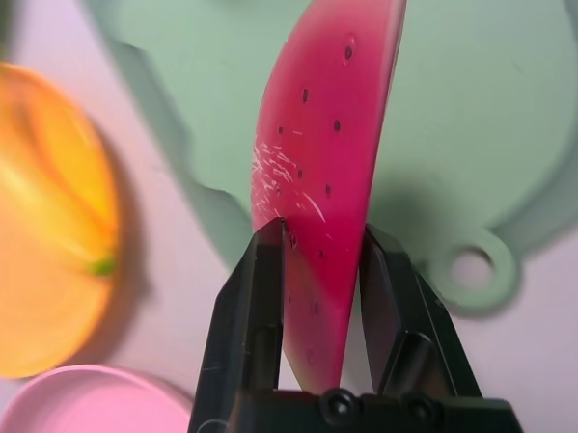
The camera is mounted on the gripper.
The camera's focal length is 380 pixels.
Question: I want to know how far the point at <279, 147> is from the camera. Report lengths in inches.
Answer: approximately 4.9 in

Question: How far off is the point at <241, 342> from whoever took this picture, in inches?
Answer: approximately 3.0 in

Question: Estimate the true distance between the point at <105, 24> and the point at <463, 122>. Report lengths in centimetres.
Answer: approximately 21.7 cm

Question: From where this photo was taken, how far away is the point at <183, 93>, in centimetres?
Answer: approximately 21.6 cm

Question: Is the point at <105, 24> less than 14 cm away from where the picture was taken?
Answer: no

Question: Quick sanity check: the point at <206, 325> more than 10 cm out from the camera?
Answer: yes

